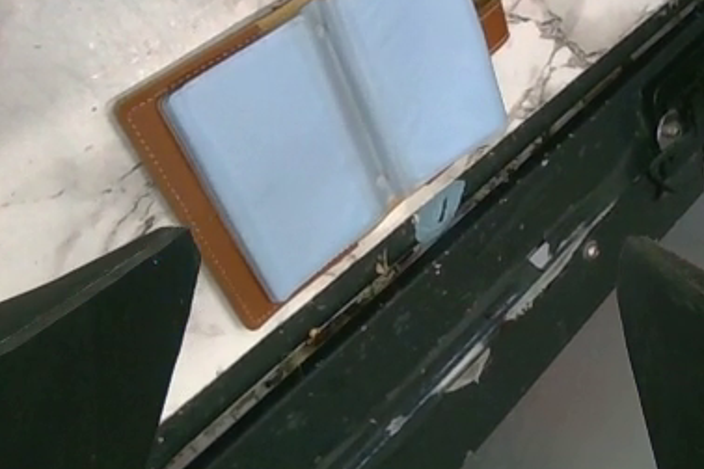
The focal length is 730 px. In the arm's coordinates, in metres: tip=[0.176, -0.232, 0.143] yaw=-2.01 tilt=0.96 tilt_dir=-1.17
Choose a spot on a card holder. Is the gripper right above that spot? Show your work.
Card holder: at (146, 108)
Spot straight below the gripper: (143, 160)
Offset right in the picture ~ 0.002 m
Offset up in the picture ~ 0.017 m
Picture right, in the arm's axes = (cos(yaw), sin(yaw)) = (cos(-2.01), sin(-2.01)) = (-0.425, -0.905)
Picture up, in the arm's axes = (-sin(yaw), cos(yaw)) = (0.905, -0.425)
Move = offset right * picture right + offset up * picture up = 0.002 * (-0.425, -0.905) + 0.017 * (0.905, -0.425) = (0.015, -0.009) m
New position = tip + move = (0.176, -0.232) + (0.015, -0.009) = (0.191, -0.241) m
Distance to move = sqrt(0.015**2 + (-0.009)**2) = 0.017 m
Lined up (within 0.02 m)? 0.017 < 0.02, so yes
